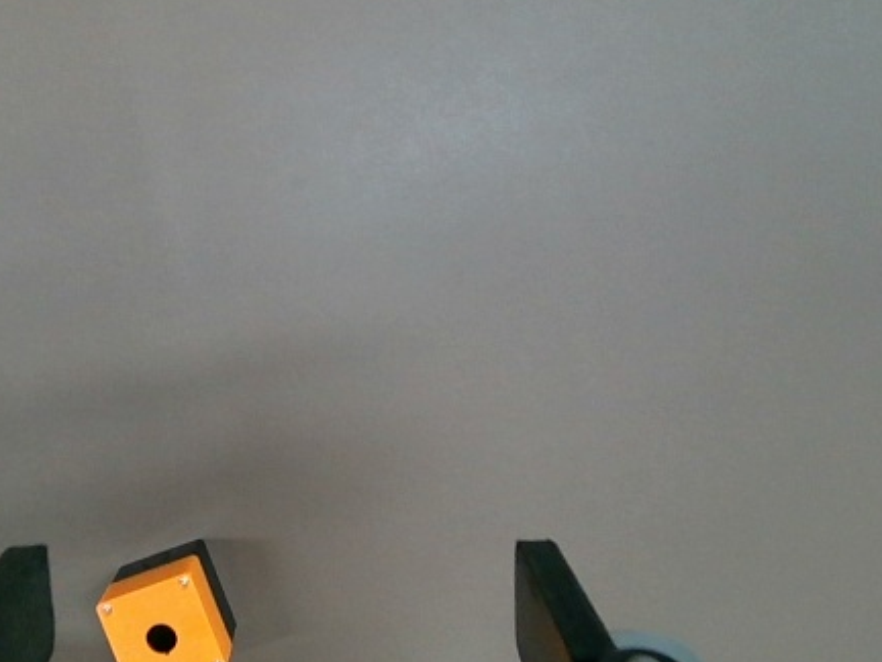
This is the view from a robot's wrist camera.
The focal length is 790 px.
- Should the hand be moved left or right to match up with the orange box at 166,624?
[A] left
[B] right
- A
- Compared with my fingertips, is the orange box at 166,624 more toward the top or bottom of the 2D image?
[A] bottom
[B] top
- A
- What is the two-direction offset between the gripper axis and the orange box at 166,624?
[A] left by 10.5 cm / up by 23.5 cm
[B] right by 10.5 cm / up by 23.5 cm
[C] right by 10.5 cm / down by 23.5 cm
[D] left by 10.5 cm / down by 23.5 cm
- D
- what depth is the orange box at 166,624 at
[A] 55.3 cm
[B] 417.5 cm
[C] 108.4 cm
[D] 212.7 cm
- A
